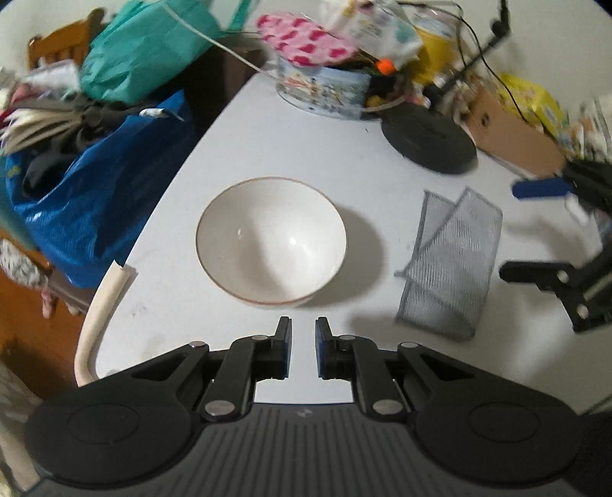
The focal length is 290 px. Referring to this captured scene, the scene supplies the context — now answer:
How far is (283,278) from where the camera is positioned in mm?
248

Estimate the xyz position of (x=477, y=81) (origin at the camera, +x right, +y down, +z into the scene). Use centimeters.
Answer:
(34.7, -34.6, 41.5)

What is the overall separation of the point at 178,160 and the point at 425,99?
465 mm

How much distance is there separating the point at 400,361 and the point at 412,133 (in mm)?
369

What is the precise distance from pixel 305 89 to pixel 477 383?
434 mm

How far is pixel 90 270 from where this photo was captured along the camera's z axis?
37.9 centimetres

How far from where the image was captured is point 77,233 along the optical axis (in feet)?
1.07

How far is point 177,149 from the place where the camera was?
0.43 m

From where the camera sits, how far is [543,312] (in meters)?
0.27

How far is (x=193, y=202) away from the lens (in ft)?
0.97

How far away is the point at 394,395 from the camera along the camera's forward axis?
0.06 m

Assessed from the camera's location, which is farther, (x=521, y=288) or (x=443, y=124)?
(x=443, y=124)

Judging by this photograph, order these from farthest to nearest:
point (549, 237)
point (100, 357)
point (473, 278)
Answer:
point (549, 237), point (473, 278), point (100, 357)

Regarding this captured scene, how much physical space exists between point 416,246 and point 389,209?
5.5 cm

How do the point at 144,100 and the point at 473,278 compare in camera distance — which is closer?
the point at 473,278

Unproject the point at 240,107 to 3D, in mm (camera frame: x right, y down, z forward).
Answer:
(-100, -235, 407)

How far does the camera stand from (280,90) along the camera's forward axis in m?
0.43

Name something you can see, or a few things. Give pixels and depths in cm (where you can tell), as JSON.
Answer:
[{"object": "white bowl", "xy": [272, 241], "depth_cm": 25.8}, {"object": "white table", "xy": [325, 153], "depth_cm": 36.1}, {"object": "cardboard box", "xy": [512, 133], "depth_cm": 37.7}, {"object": "foam guard", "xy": [103, 302], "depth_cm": 21.6}, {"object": "cluttered tin", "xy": [325, 92], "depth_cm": 37.6}, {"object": "folded silver mesh scrubbing cloth", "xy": [452, 264]}]
